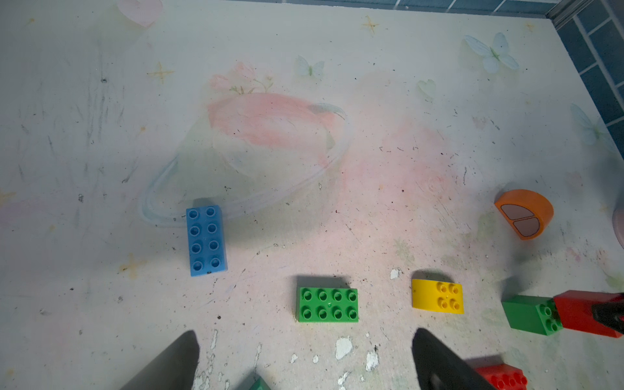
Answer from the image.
- How far is point (179, 362) from where the picture was taken? [inches] Number only.
= 3.1
- Not the pixel distance, the real one: how far is point (182, 331) from point (281, 318)? [inches] Number only.
= 3.8
- So how much further back is point (487, 110) than point (182, 331), then? [inches] Number only.
= 6.3
- Kindly provide the distance between point (405, 180) and point (202, 104). [inches] Number only.
= 11.1
- Estimate the distance from the camera to point (405, 180). [inches] Number only.
= 12.0
